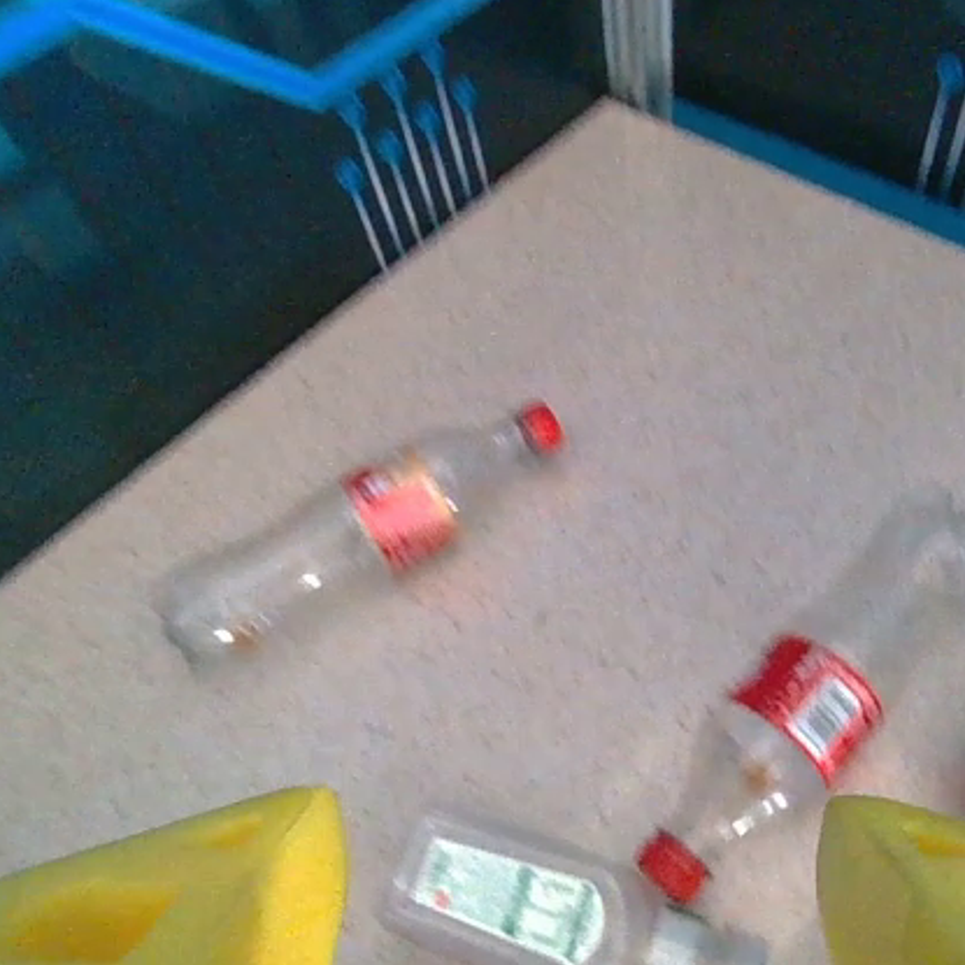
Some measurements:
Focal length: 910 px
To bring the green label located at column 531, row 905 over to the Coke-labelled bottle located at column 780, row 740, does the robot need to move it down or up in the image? Up.
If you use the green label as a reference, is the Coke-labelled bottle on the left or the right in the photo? Right.
